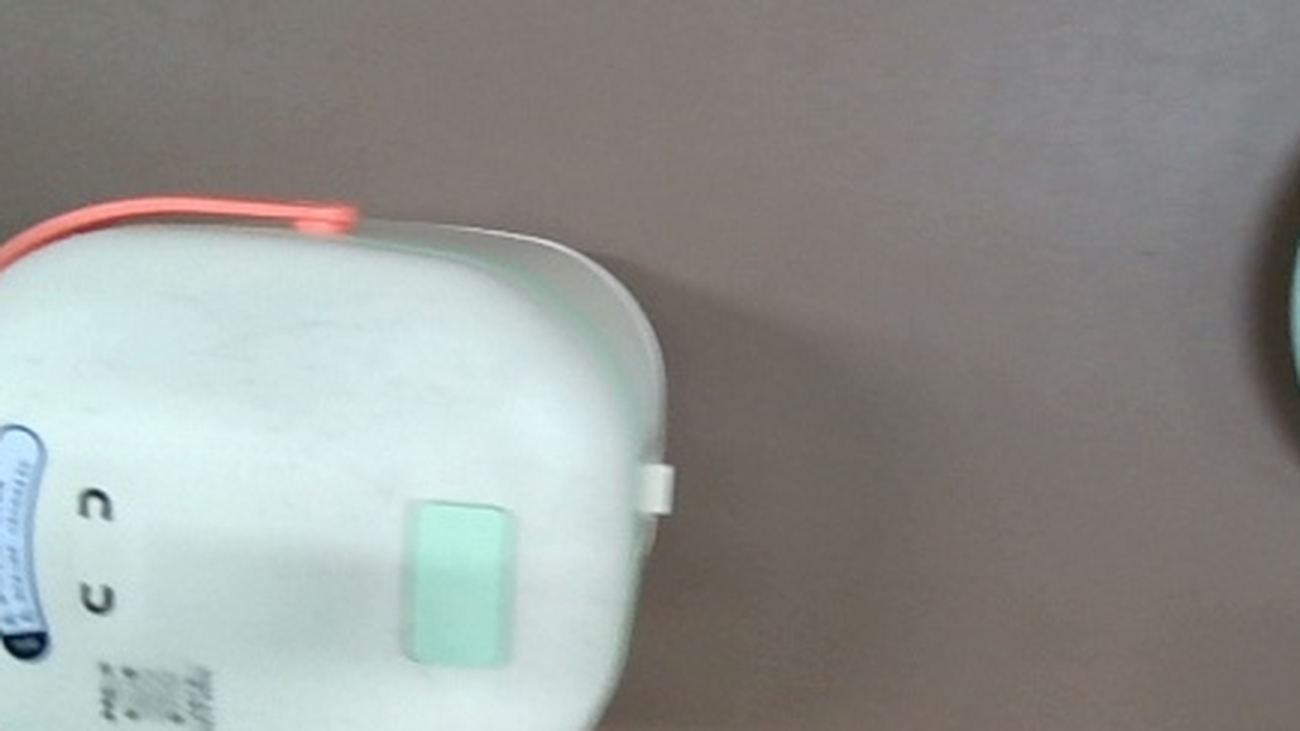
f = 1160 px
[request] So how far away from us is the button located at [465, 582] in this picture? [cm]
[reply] 29.1 cm
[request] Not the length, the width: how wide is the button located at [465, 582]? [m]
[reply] 0.026 m
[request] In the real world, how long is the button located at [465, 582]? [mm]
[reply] 43 mm
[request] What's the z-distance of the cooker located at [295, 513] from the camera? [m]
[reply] 0.286 m
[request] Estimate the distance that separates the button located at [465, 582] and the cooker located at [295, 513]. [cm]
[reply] 4.5 cm
